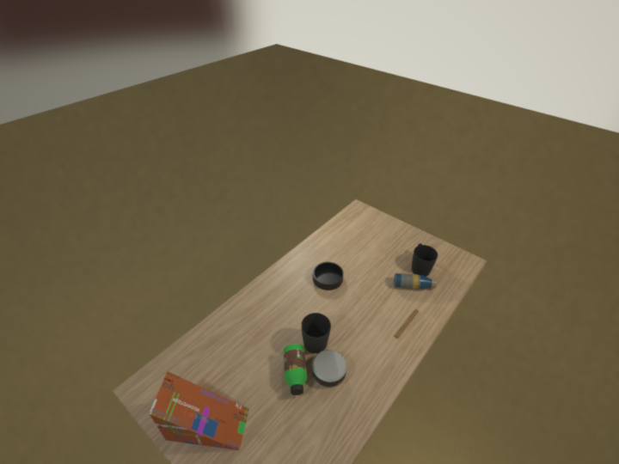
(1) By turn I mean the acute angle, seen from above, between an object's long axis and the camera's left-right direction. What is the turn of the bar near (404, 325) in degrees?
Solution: Approx. 49°.
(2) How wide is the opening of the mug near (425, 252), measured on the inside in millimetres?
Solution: Approx. 70 mm.
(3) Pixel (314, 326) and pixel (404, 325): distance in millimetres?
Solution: Approx. 254 mm.
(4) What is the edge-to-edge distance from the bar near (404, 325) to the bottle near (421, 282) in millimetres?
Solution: Approx. 69 mm.
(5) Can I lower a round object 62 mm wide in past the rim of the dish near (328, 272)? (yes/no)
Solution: Yes.
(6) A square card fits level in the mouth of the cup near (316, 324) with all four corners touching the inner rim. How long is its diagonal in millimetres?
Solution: Approx. 73 mm.
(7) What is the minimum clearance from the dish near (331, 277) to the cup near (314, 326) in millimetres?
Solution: Approx. 150 mm.
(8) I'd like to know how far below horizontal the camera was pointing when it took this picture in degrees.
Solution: Approx. 41°.
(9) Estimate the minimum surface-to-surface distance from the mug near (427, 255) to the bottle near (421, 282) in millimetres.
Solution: Approx. 18 mm.
